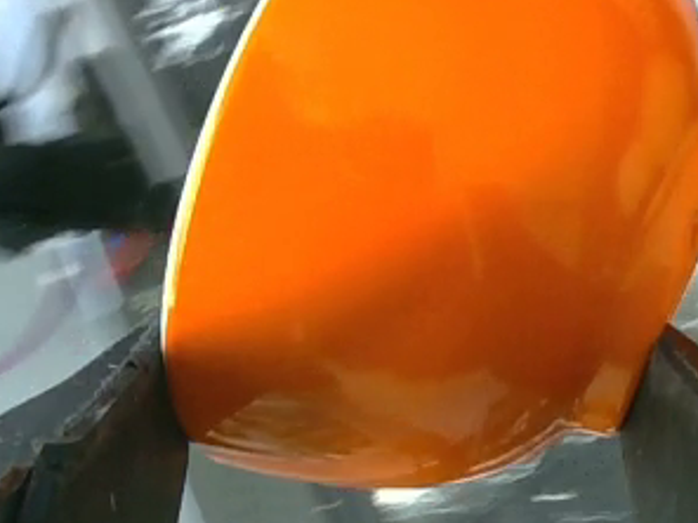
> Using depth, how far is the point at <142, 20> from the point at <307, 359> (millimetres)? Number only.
536
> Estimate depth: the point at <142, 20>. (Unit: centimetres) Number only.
60.4
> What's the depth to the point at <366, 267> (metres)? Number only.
0.109
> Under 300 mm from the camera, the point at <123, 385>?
yep
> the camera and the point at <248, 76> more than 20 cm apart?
nope
